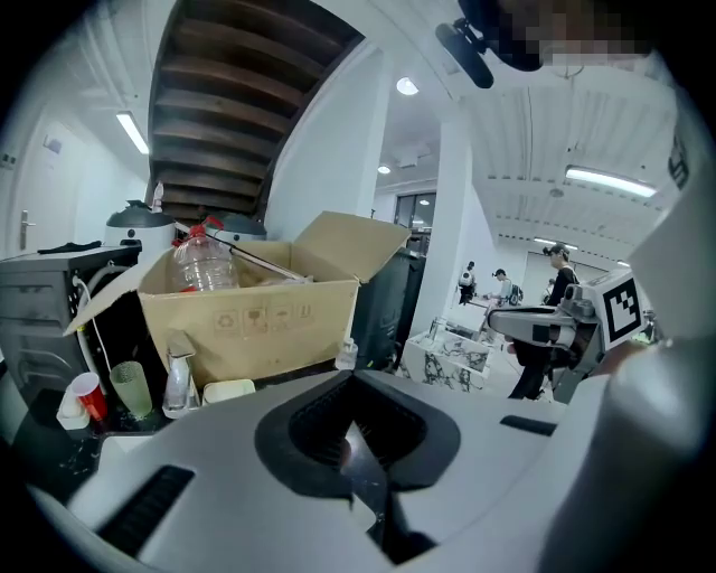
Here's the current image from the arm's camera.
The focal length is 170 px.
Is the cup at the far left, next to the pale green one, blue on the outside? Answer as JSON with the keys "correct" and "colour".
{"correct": false, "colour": "red"}
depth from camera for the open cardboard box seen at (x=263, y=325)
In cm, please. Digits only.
34.8
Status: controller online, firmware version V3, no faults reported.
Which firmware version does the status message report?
The status message reports firmware version V3.
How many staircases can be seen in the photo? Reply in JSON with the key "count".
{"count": 1}
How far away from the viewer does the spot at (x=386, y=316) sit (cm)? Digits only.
115.7
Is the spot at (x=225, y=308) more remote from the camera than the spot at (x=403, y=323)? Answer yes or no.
No
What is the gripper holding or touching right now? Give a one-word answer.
Nothing
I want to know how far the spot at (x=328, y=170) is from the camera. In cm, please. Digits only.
91.7
